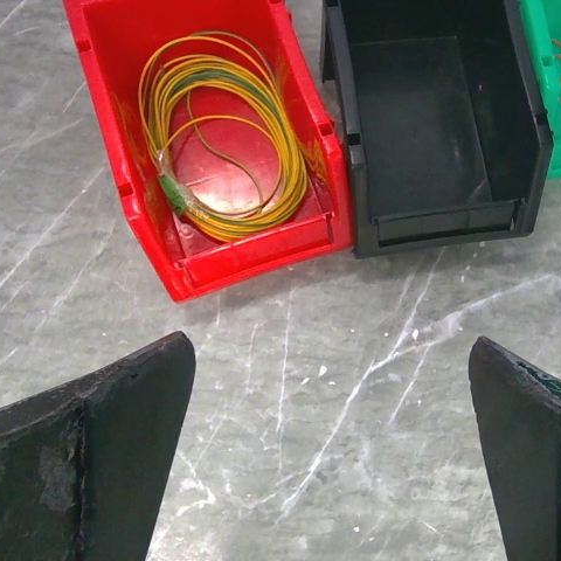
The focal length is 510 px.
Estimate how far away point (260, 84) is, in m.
0.350
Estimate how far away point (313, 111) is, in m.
0.283
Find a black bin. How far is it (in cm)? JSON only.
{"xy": [426, 59], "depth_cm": 38.2}
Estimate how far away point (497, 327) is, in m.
0.351
